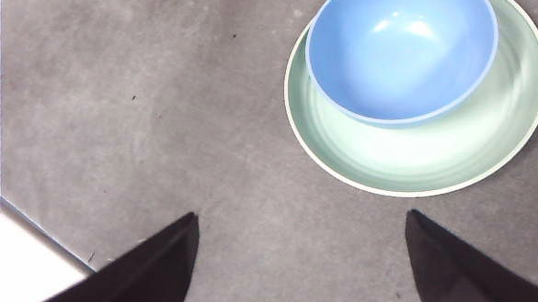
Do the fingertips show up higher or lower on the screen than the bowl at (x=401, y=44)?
Lower

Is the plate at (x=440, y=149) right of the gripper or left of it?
Right

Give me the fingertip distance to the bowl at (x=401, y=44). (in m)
0.275 metres

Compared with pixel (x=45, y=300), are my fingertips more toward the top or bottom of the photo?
Top

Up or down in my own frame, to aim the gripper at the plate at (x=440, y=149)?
Down

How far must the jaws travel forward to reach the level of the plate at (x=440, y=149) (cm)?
18.5 centimetres

